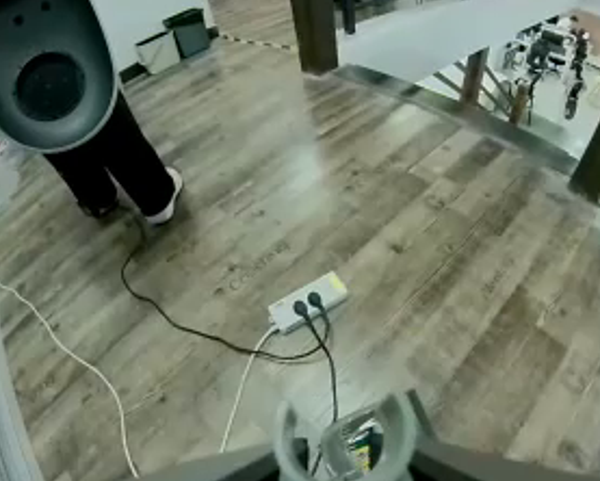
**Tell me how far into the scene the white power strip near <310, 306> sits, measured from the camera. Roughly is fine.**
0.8 m

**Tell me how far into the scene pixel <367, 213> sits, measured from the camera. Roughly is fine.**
1.0 m

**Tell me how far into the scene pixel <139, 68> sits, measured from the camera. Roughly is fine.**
2.2 m

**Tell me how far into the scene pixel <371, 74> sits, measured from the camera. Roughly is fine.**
1.6 m

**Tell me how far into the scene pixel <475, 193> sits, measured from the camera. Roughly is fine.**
1.0 m

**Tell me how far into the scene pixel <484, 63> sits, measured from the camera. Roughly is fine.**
2.8 m

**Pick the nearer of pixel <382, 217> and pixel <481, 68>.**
Pixel <382, 217>

